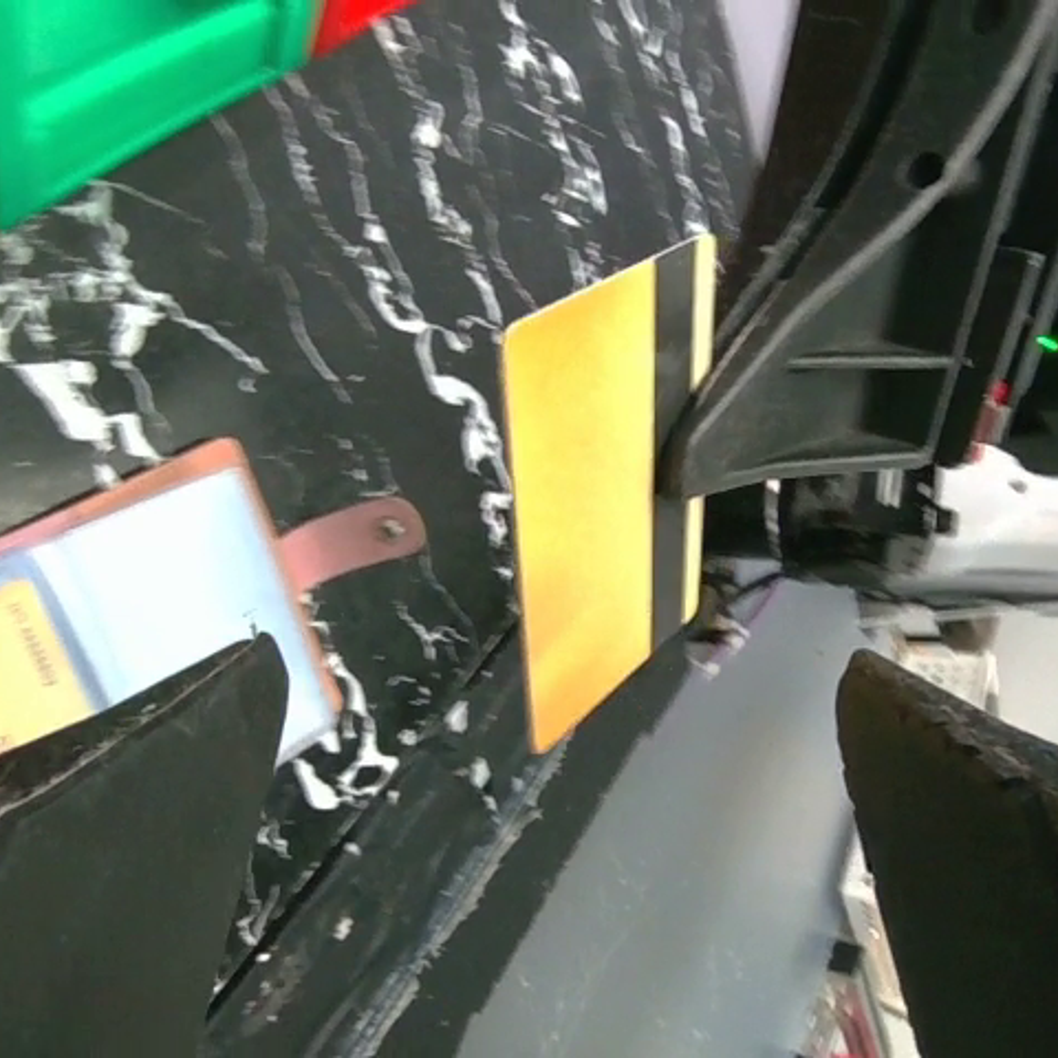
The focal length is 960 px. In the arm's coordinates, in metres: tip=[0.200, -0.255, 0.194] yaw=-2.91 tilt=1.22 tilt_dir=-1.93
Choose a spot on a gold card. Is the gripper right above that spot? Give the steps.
Gold card: pixel (607, 353)
Going straight down, the gripper lands at: (4, 614)
Offset right in the picture ≈ 0.005 m
Offset up in the picture ≈ 0.047 m
Picture right, in the arm's axes = (cos(yaw), sin(yaw)) = (cos(-2.91), sin(-2.91)) = (-0.973, -0.230)
Picture up, in the arm's axes = (-sin(yaw), cos(yaw)) = (0.230, -0.973)
Move = offset right × picture right + offset up × picture up = 0.005 × (-0.973, -0.230) + 0.047 × (0.230, -0.973) = (0.006, -0.047) m
Goal = tip + move = (0.200, -0.255) + (0.006, -0.047) = (0.206, -0.302) m
Length of the move = √(0.006² + (-0.047)²) = 0.047 m
Lined up (within 0.02 m)? 0.047 ≥ 0.02, so no
